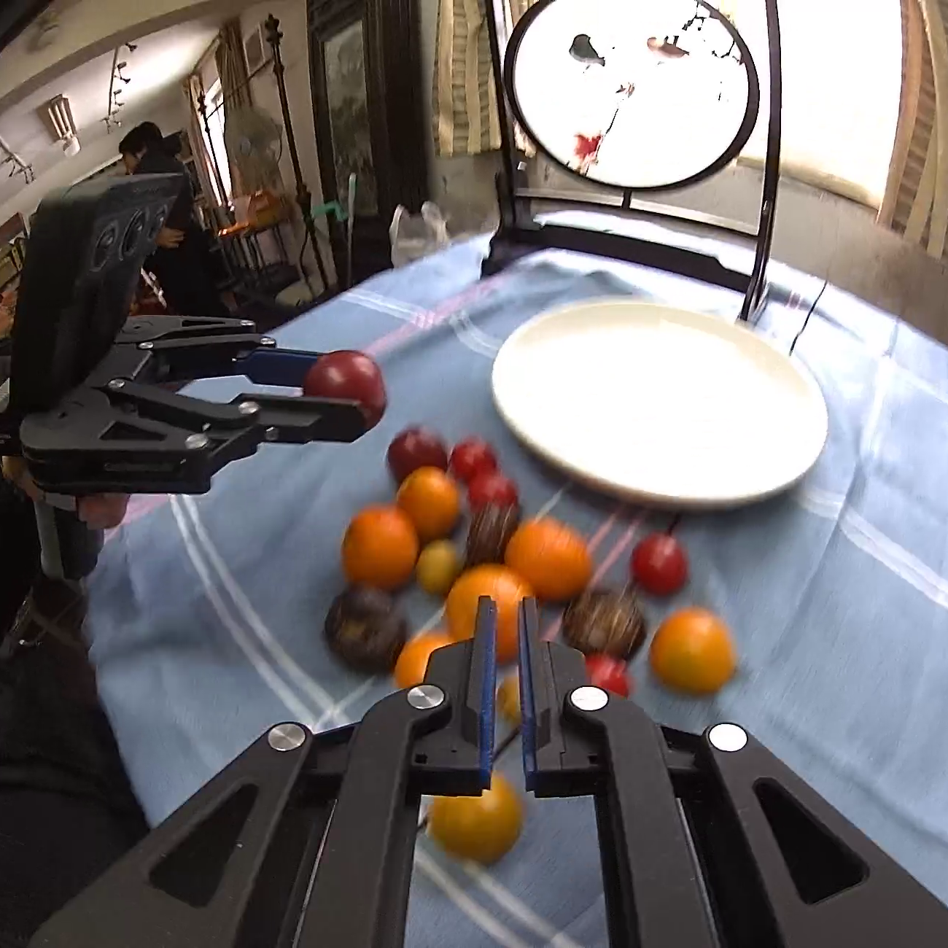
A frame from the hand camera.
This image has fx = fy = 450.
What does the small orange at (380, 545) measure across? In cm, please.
4.2cm
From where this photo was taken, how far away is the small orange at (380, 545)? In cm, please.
22.2cm
